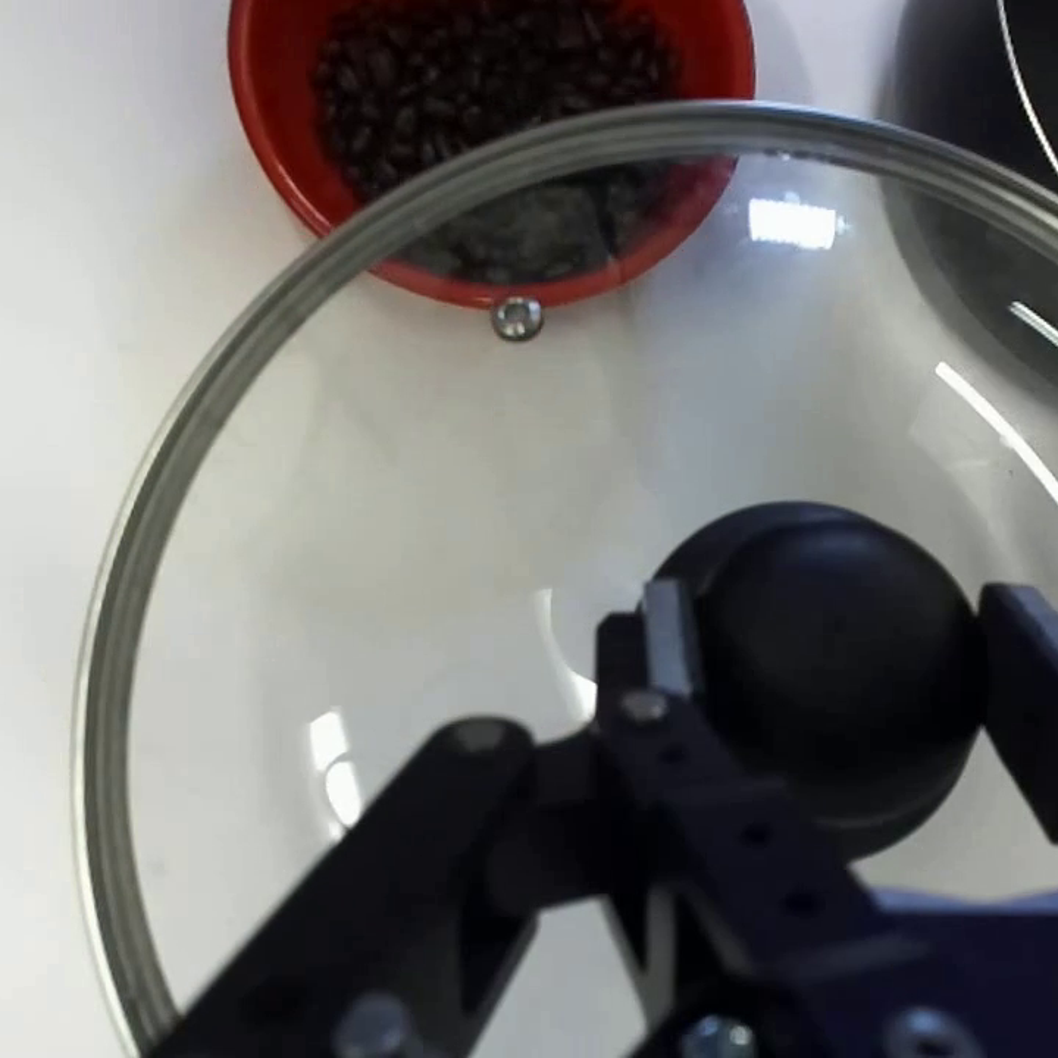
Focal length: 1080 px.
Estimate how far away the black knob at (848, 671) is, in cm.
16.5
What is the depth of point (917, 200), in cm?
23.8
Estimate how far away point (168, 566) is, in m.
0.207
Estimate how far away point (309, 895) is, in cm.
9.7
